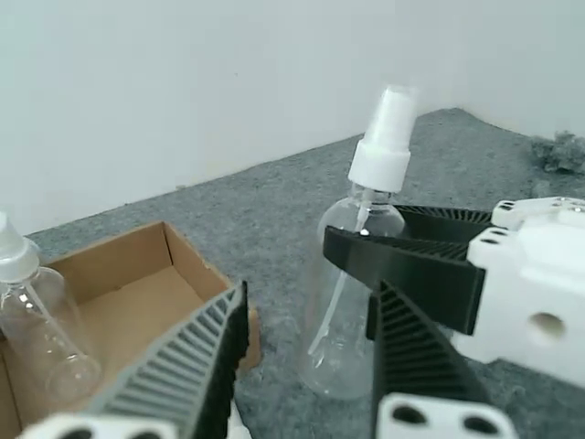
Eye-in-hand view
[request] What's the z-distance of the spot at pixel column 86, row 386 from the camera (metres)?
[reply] approx. 0.299 m
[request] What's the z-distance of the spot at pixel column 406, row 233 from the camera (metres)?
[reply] approx. 0.201 m
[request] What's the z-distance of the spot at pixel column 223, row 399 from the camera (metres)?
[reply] approx. 0.095 m
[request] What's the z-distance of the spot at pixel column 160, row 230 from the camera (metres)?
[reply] approx. 0.384 m
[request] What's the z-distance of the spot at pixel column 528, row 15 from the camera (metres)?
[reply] approx. 0.627 m
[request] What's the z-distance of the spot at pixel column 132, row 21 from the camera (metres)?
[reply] approx. 0.428 m
